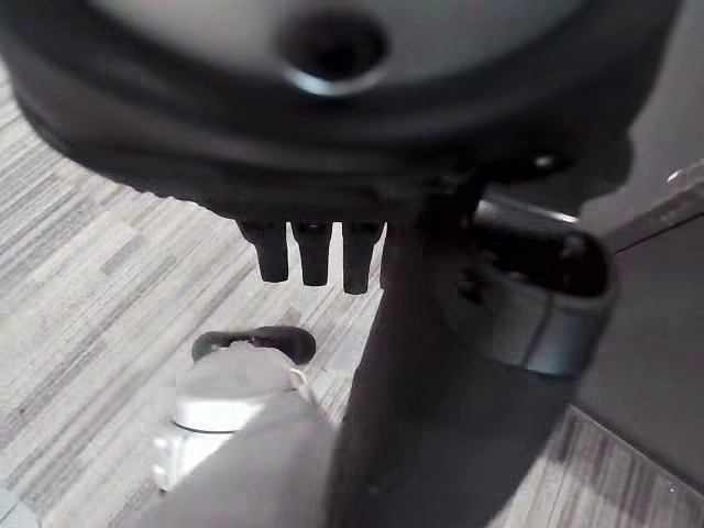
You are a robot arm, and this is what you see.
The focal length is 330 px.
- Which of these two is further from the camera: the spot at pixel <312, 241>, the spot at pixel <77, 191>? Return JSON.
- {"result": "spot at pixel <77, 191>"}
